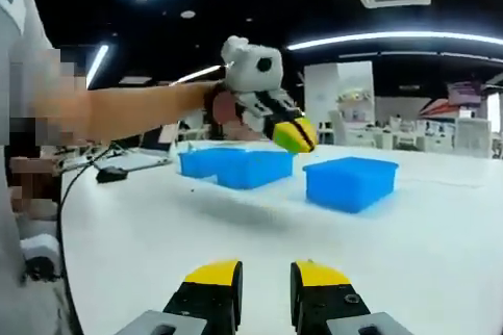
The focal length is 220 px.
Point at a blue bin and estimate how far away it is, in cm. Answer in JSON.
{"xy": [258, 168], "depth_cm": 44.9}
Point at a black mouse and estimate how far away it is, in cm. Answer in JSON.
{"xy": [110, 173], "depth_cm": 48.8}
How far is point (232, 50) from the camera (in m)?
0.282
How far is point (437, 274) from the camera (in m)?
0.136
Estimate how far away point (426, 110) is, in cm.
407.3
